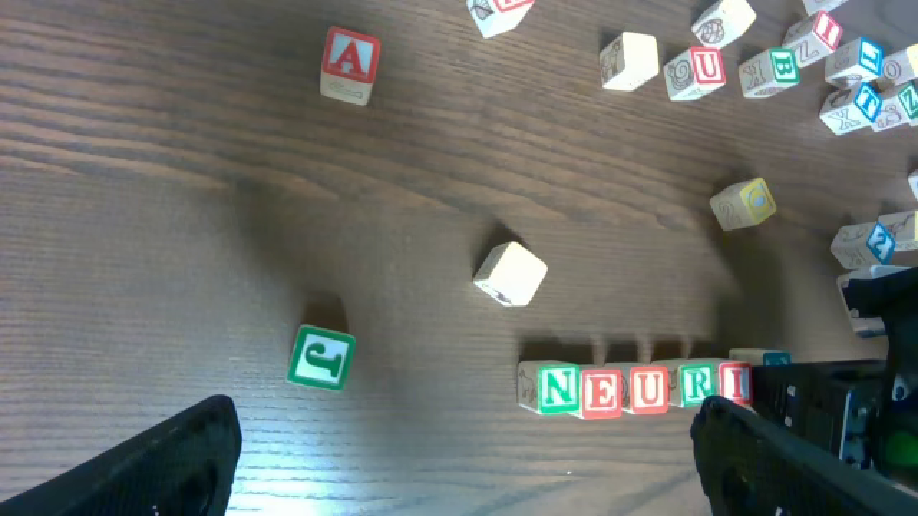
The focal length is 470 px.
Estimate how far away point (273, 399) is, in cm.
26.5
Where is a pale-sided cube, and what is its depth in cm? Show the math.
Pixel: (628, 58)
Opposite edges: (629, 32), (629, 91)
Apparent size = 91 - 32 = 59 px
Real size ≈ 4.1 cm
Distance from the camera = focal length · real size / apparent size = 470 · 4.1 / 59 = 32.7 cm
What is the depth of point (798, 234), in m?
0.41
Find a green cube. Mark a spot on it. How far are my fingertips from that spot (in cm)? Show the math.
Where the fingertips would meet: at (457, 423), depth ≈ 9.5 cm
Green cube: at (323, 350), depth ≈ 24.8 cm
Ahead = object depth - fingertip depth = 24.8 - 9.5 = 15.3 cm
Right of the fingertips ≈ -7.3 cm
Down from the fingertips ≈ 1.5 cm
Total distance = √(ahead² + right² + down²) = √(15.3² + (-7.3)² + 1.5²) = 17.0 cm
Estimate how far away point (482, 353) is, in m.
0.31
